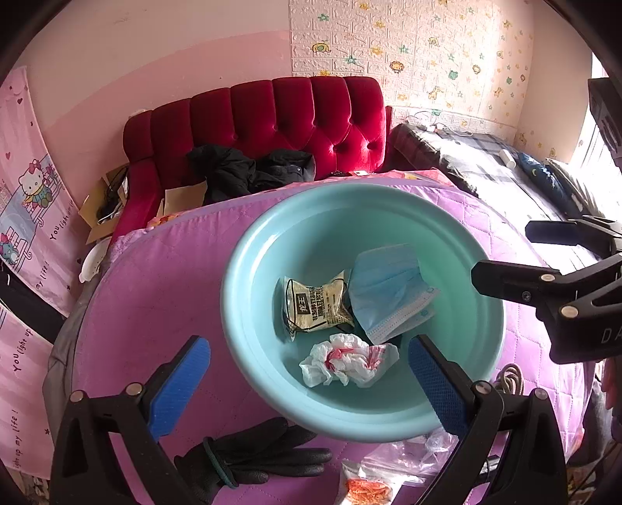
Which is the far one, the spot at 246,441 or the spot at 436,344?
Answer: The spot at 436,344
Which is the far one, the spot at 387,359 or the spot at 264,151?
Answer: The spot at 264,151
Which is the far one, the spot at 437,343 or the spot at 459,358?
Answer: The spot at 437,343
